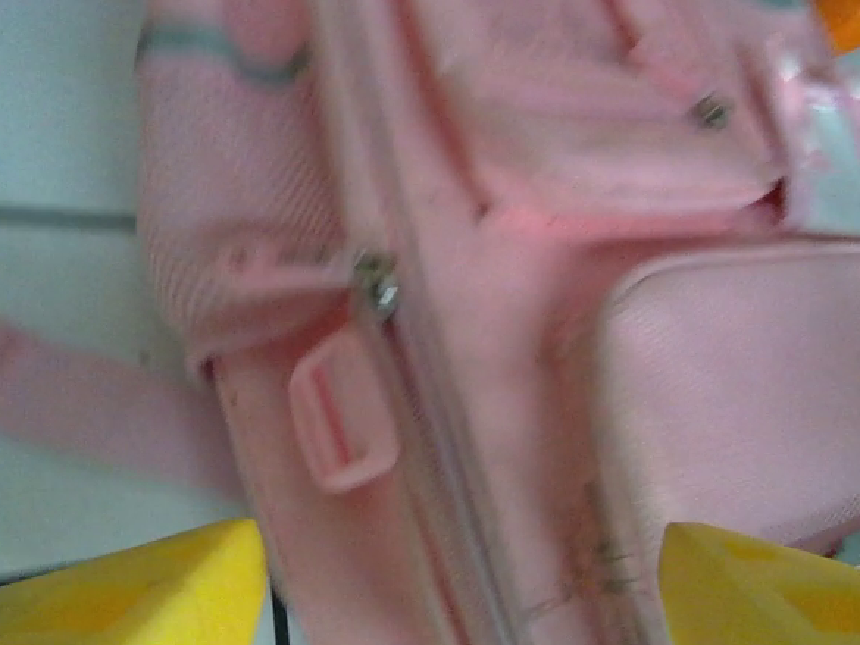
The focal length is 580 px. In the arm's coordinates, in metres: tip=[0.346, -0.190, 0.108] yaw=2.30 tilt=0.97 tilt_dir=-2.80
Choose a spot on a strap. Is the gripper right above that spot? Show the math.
Strap: at (93, 407)
Where the gripper would land: (333, 564)
Offset right in the image: about -0.062 m
Offset up in the image: about 0.040 m
Image right, in the arm's axes = (cos(yaw), sin(yaw)) = (cos(2.30), sin(2.30)) = (-0.666, 0.746)
Image up, in the arm's axes = (-sin(yaw), cos(yaw)) = (-0.746, -0.666)
Move = offset right * image right + offset up * image up = -0.062 * (-0.666, 0.746) + 0.040 * (-0.746, -0.666) = (0.011, -0.073) m
Target = tip + move = (0.346, -0.190) + (0.011, -0.073) = (0.357, -0.263) m
Distance to move = sqrt(0.011^2 + (-0.073)^2) = 0.074 m
Lined up (within 0.02 m)? 0.074 >= 0.02, so no
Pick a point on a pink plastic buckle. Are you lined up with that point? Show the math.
Pink plastic buckle: at (344, 423)
Where the gripper would land: (333, 564)
Offset right in the image: about -0.007 m
Offset up in the image: about 0.030 m
Image right, in the arm's axes = (cos(yaw), sin(yaw)) = (cos(2.30), sin(2.30)) = (-0.666, 0.746)
Image up, in the arm's axes = (-sin(yaw), cos(yaw)) = (-0.746, -0.666)
Move = offset right * image right + offset up * image up = -0.007 * (-0.666, 0.746) + 0.030 * (-0.746, -0.666) = (-0.018, -0.025) m
Target = tip + move = (0.346, -0.190) + (-0.018, -0.025) = (0.328, -0.215) m
Distance to move = sqrt((-0.018)^2 + (-0.025)^2) = 0.031 m
Lined up (within 0.02 m)? 0.031 >= 0.02, so no
